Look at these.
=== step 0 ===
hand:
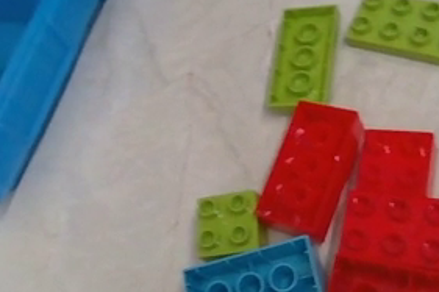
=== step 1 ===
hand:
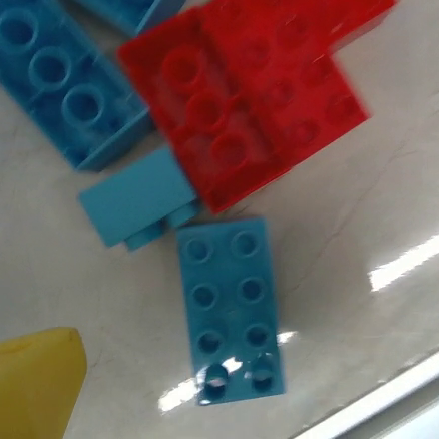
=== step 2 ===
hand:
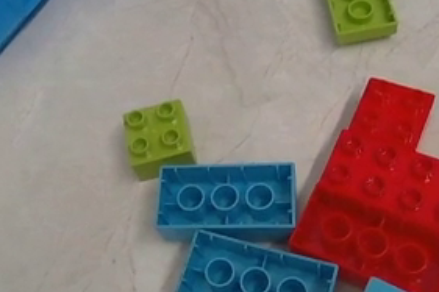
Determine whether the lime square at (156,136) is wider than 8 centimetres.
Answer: nope
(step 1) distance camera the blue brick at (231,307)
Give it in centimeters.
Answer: About 13.9 centimetres from the camera.
